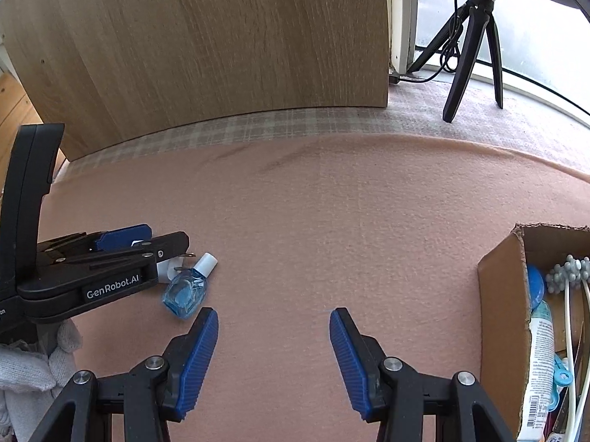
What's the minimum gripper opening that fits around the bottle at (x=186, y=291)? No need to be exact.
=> 3 centimetres
